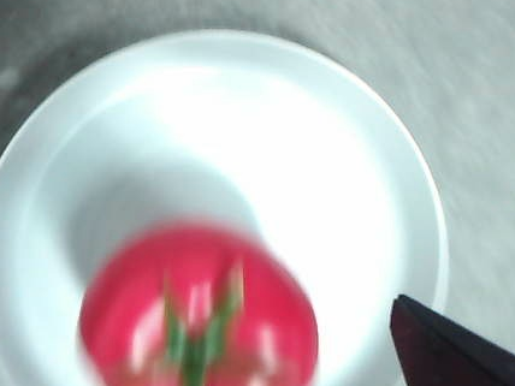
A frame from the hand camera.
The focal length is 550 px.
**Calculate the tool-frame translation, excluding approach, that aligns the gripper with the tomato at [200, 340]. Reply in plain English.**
In the gripper's own frame, pointing the fingers straight at the tomato at [200, 340] calls for a shift of 0.2 cm to the right and 3.1 cm down.

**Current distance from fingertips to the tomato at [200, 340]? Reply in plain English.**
Estimated at 4.4 cm.

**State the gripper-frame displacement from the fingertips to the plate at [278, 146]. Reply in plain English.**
Roughly 3.4 cm to the right, 0.7 cm up and 11.0 cm forward.

